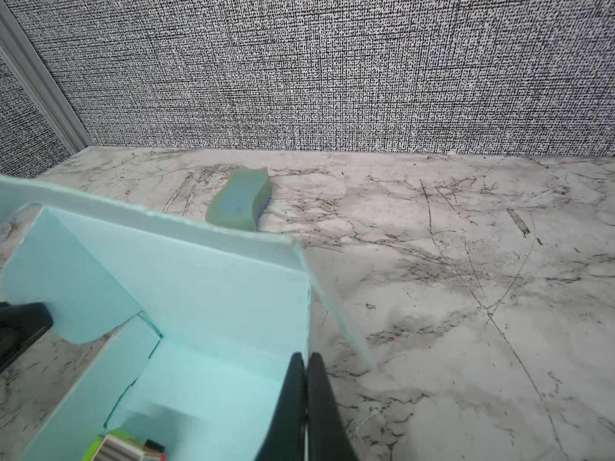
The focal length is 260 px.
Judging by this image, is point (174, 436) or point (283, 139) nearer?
point (174, 436)

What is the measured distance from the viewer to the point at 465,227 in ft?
0.97

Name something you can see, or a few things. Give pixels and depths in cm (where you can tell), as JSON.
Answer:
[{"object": "small colourful block", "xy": [122, 447]}, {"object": "box", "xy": [211, 287], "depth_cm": 13.3}]

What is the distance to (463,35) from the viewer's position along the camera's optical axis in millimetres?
351

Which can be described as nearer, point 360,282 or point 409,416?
point 409,416

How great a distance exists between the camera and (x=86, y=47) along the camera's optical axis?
1.608 ft

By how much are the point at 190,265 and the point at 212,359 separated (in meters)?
0.12

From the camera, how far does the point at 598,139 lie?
0.38 m

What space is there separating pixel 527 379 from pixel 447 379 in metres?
0.06

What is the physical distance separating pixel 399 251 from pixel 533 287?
119 mm

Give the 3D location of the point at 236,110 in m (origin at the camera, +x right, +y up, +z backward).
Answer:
(-0.139, 0.220, -0.499)

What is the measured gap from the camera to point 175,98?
517mm

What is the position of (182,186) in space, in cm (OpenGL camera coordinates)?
(-20.7, 6.9, -42.5)

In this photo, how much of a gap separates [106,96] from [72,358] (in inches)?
21.08

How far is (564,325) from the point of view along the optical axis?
21.2cm

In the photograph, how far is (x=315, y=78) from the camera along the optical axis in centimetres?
43.1

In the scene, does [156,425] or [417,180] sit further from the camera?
[417,180]

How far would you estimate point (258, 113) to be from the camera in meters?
0.49
